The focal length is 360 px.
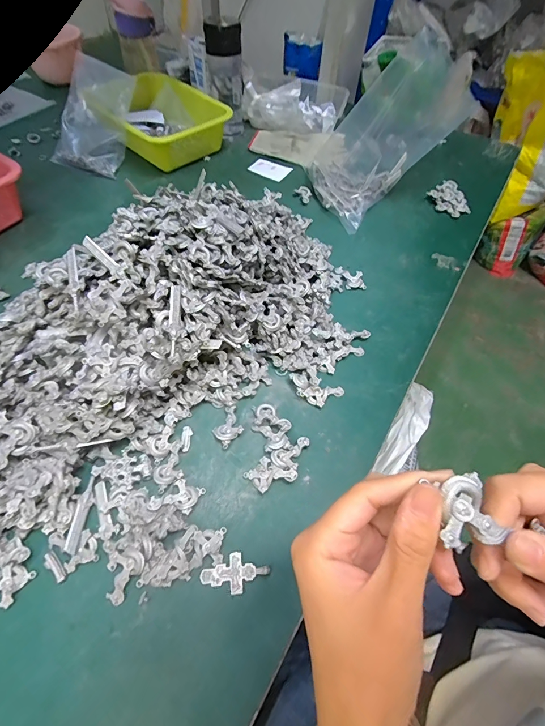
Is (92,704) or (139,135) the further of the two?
(139,135)

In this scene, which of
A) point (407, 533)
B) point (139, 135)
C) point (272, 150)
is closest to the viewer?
point (407, 533)

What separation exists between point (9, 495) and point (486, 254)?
6.075ft

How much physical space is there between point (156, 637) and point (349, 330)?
0.369 meters

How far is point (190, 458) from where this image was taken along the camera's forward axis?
37.3 cm

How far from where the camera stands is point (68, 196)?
2.093 feet

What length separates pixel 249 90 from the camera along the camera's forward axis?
781 millimetres

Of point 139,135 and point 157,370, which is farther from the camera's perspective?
point 139,135

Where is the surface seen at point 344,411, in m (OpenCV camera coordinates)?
(0.082, 0.056, 0.408)

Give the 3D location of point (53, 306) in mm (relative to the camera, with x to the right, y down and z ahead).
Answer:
(-224, -58, 367)

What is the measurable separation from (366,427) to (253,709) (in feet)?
0.840

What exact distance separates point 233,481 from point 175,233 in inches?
10.51

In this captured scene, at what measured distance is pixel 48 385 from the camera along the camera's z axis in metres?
0.338

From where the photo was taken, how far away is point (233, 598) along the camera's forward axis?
30.2 cm

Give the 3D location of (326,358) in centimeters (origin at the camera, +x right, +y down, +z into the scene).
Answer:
(6.5, -0.6, 43.2)

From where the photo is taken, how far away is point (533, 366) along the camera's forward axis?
1.341 m

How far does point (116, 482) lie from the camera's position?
1.121 feet

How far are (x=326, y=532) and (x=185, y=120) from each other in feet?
2.909

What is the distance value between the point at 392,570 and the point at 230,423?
257 millimetres

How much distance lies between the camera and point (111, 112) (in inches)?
25.91

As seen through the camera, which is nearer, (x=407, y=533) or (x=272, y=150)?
(x=407, y=533)

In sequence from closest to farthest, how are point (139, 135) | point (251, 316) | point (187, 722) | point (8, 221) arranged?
1. point (187, 722)
2. point (251, 316)
3. point (8, 221)
4. point (139, 135)

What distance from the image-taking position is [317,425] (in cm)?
39.7
